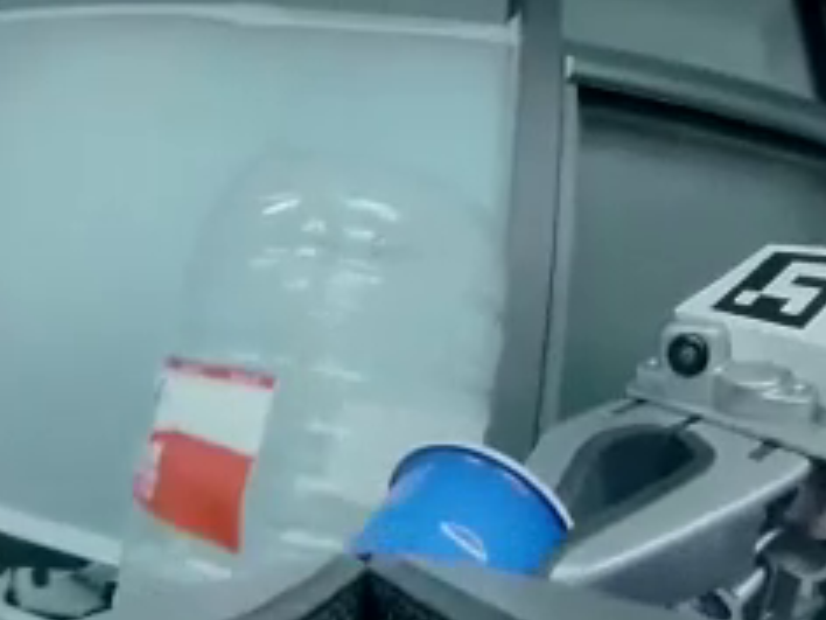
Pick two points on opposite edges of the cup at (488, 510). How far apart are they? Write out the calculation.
Actual size ≈ 5.5 cm
Opposite edges: (387, 494), (567, 523)
Size in the image = √((567 − 387)² + (523 − 494)²) = 182 px
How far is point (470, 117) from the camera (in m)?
1.054
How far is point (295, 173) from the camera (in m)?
0.337
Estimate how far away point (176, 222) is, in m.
1.063
